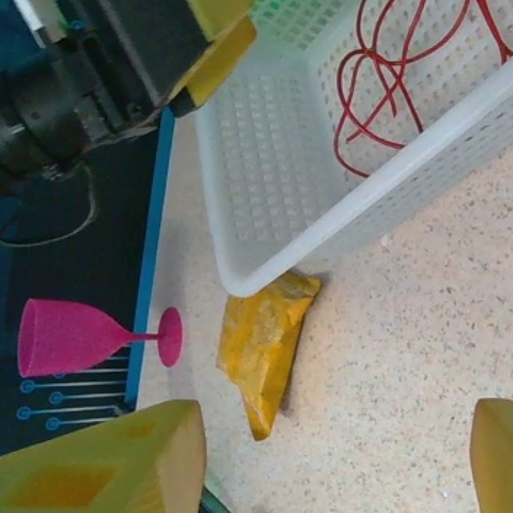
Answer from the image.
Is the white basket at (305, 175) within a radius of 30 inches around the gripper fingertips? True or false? true
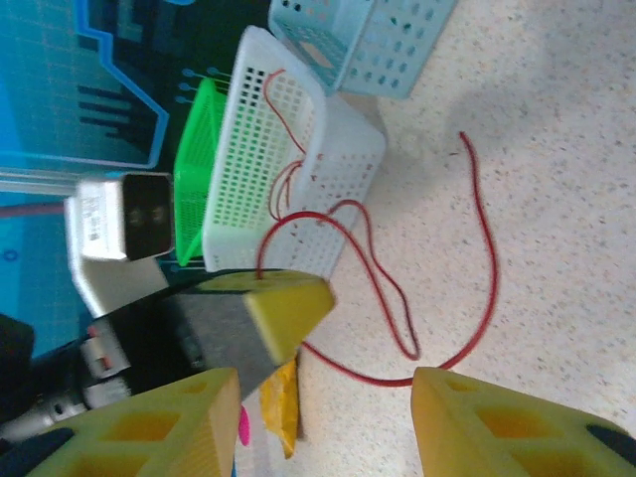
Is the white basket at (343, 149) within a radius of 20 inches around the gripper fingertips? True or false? true
